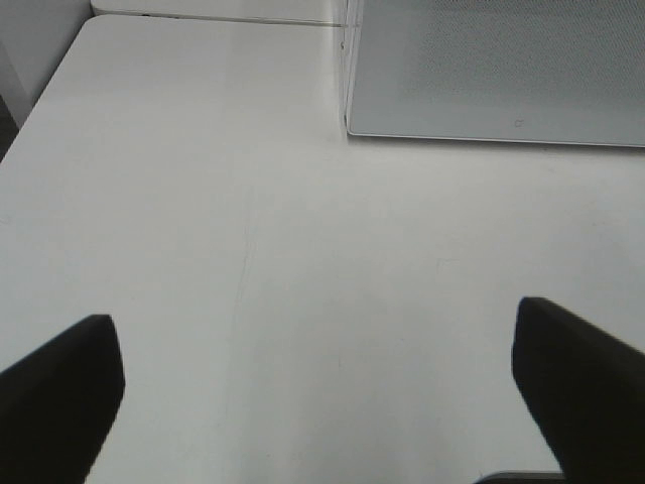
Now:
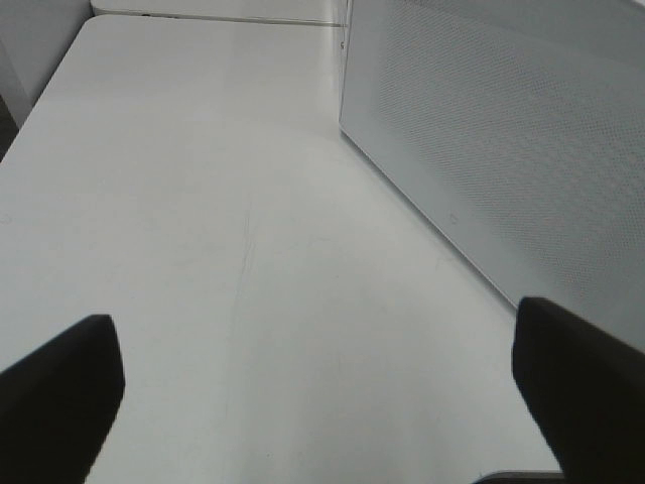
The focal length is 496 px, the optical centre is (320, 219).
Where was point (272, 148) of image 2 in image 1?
[272, 148]
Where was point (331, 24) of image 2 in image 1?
[331, 24]
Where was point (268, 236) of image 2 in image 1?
[268, 236]
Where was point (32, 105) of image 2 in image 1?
[32, 105]
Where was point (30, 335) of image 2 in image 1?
[30, 335]
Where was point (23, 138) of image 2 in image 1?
[23, 139]
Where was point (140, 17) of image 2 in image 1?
[140, 17]
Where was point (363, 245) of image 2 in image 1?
[363, 245]
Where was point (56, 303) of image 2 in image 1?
[56, 302]
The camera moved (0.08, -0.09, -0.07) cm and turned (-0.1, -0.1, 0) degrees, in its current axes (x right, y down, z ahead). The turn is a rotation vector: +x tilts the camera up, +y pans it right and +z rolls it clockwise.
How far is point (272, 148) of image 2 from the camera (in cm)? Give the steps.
Match in image 1: (272, 148)
Lens distortion: small
Without the rotation = (272, 148) rotated by (0.1, 0.1, 0) degrees = (273, 147)
Disparity in x = 273 - 272 = 1 px, too small to triangulate
Estimated depth ≈ 53.4 cm
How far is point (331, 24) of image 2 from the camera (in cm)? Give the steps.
Match in image 1: (331, 24)
Lens distortion: small
Without the rotation = (331, 24) rotated by (0.1, 0.1, 0) degrees = (332, 23)
Disparity in x = 332 - 331 = 1 px, too small to triangulate
Estimated depth ≈ 71.6 cm
